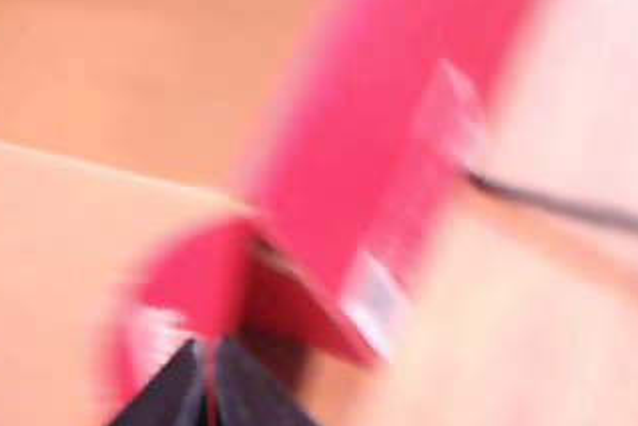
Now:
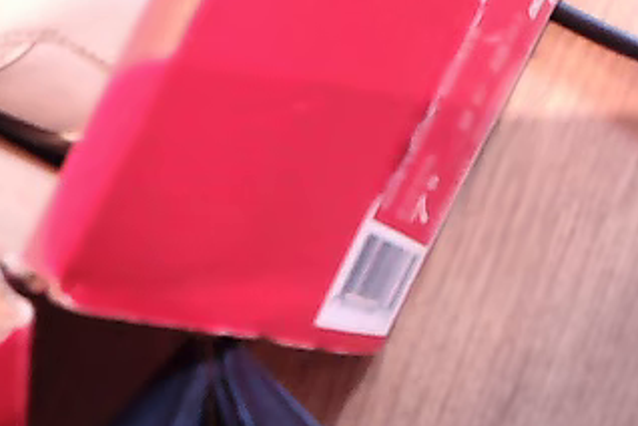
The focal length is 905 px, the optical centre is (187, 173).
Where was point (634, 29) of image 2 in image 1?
[496, 180]
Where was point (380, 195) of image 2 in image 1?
[368, 224]
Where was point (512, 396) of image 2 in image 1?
[449, 382]
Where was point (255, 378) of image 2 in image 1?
on the gripper
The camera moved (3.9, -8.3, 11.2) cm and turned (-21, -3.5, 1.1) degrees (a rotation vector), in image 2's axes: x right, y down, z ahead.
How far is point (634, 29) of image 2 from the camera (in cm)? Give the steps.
Match in image 1: (496, 180)
Lens distortion: small
With the camera's turn undone = (496, 180) rotated by (21, 3.5, -1.1) degrees = (581, -178)
Disparity in y = -178 - 29 = -207 px
Pixels from centre = -178 - 173 = -351 px
Depth = (focal length · move down - pixels from centre · move ahead) / disparity = (905 · (-8.3) - (-351) · 11.2) / (-207) = (-7511.5 - (-3931.2)) / (-207) = -3580.3 / (-207) = 17.3 cm
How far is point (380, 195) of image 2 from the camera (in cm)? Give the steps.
Match in image 1: (368, 224)
Lens distortion: small
With the camera's turn undone = (368, 224) rotated by (21, 3.5, -1.1) degrees = (435, -123)
Disparity in y = -123 - 195 = -318 px
Pixels from centre = -123 - 173 = -296 px
Depth = (focal length · move down - pixels from centre · move ahead) / disparity = (905 · (-8.3) - (-296) · 11.2) / (-318) = (-7511.5 - (-3315.2)) / (-318) = -4196.3 / (-318) = 13.2 cm
